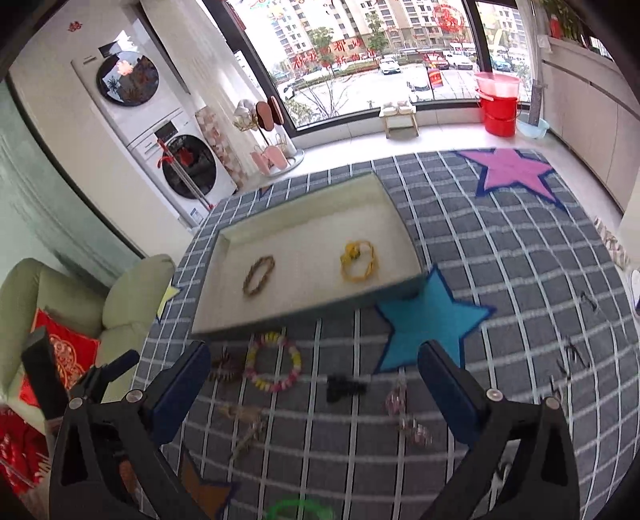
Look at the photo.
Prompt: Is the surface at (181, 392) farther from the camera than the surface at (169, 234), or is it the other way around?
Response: surface at (169, 234)

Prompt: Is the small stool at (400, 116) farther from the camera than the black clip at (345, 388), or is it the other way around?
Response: small stool

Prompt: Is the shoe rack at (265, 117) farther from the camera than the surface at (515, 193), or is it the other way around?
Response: shoe rack at (265, 117)

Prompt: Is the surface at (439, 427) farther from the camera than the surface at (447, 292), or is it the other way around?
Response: surface at (447, 292)

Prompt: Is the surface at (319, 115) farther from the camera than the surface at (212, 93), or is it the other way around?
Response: surface at (319, 115)

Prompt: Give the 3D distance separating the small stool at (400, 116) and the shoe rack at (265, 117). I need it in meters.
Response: 0.979

